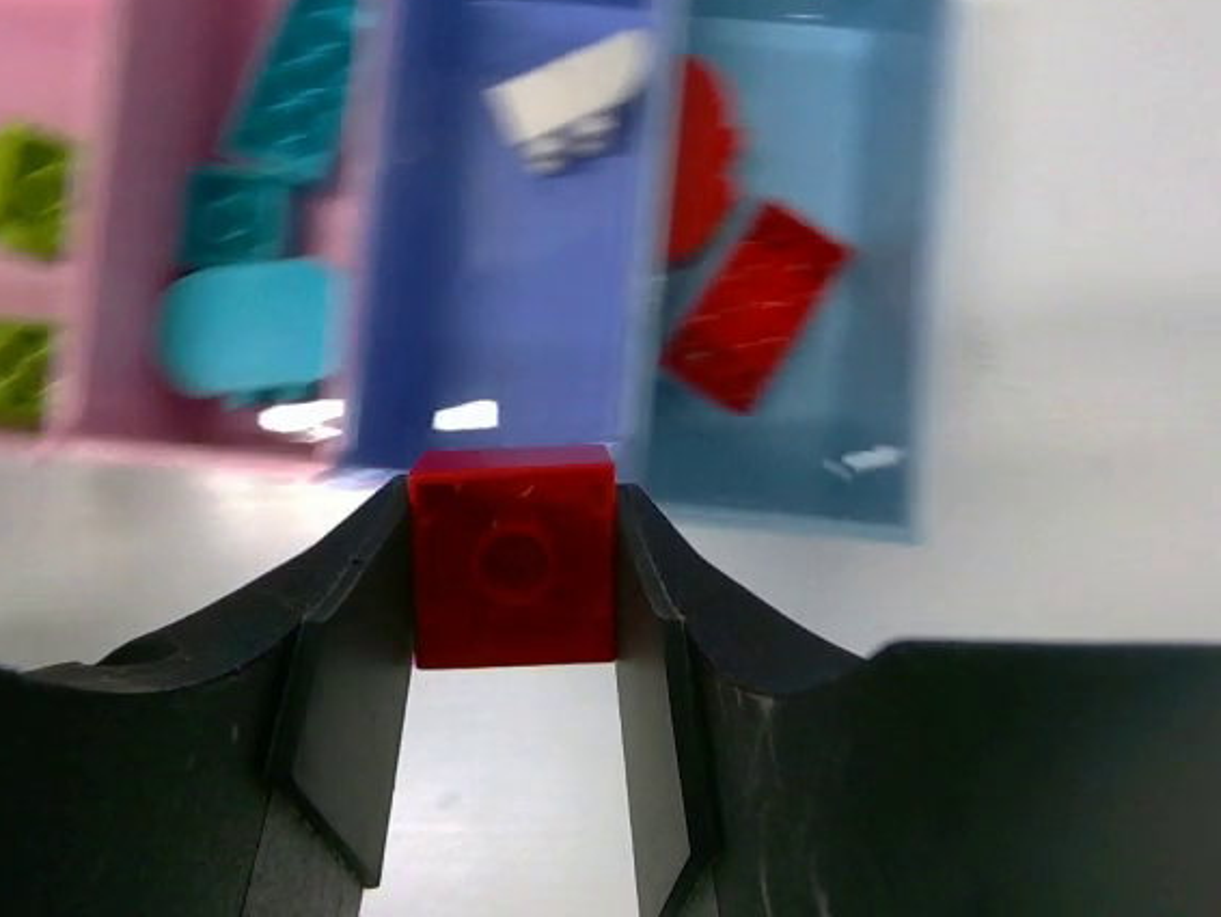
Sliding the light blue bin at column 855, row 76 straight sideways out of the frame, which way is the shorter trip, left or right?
right
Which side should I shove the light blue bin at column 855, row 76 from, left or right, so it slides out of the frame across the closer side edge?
left
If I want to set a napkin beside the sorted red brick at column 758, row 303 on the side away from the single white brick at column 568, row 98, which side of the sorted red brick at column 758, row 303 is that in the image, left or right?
right
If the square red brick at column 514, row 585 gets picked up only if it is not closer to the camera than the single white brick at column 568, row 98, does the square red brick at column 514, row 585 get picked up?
no
